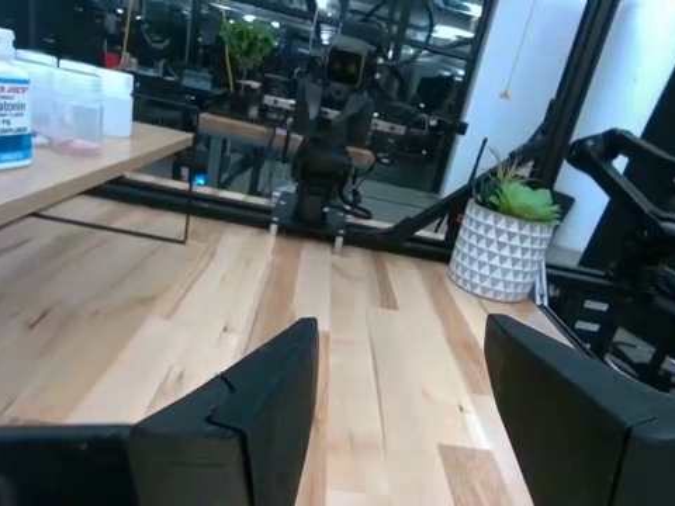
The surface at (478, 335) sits 21 inches from the camera.
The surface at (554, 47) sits 122 inches from the camera.
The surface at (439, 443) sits 14 inches from the camera.
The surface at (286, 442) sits 3 inches from the camera.
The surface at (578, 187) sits 134 inches from the camera.
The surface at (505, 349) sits 4 inches from the camera.
